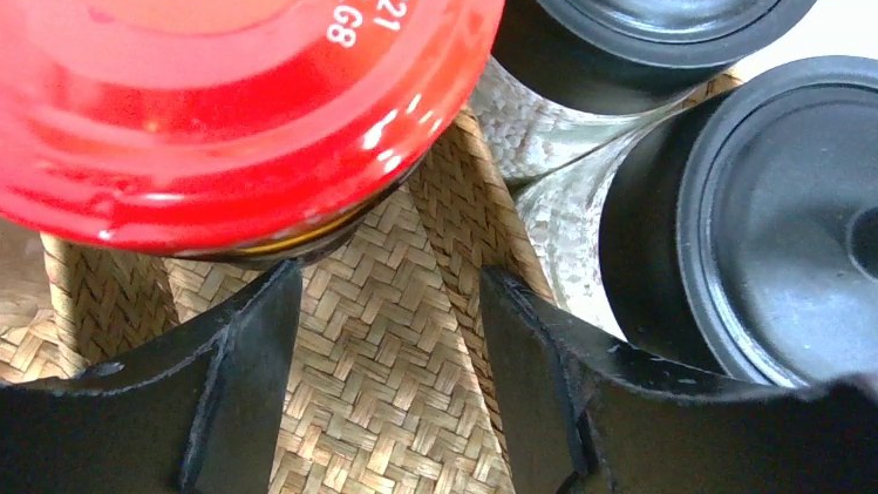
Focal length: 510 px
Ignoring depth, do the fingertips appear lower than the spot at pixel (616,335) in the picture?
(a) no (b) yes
a

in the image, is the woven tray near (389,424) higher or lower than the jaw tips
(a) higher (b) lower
b

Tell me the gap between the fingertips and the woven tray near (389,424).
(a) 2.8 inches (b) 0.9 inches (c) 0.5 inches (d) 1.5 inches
a

